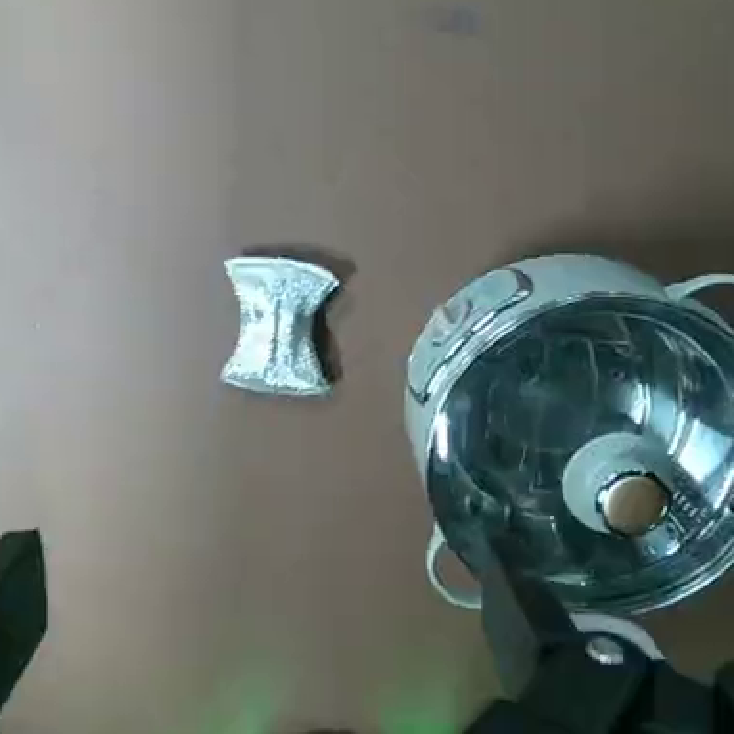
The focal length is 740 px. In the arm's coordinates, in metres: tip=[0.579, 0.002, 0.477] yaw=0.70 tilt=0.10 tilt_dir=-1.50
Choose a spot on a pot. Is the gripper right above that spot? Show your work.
Pot: at (598, 447)
Going straight down, the gripper lands at: (336, 231)
Gap right in the picture ~ 0.170 m
Gap up in the picture ~ -0.115 m
Picture right, in the arm's axes = (cos(yaw), sin(yaw)) = (cos(0.70), sin(0.70)) = (0.765, 0.644)
Picture up, in the arm's axes = (-sin(yaw), cos(yaw)) = (-0.644, 0.765)
Move = gap right * picture right + gap up * picture up = 0.170 * (0.765, 0.644) + (-0.115) * (-0.644, 0.765) = (0.204, 0.022) m
New position = tip + move = (0.579, 0.002) + (0.204, 0.022) = (0.783, 0.024) m
Distance to move = sqrt(0.204**2 + 0.022**2) = 0.205 m
Lined up (within 0.02 m)? 0.205 >= 0.02, so no
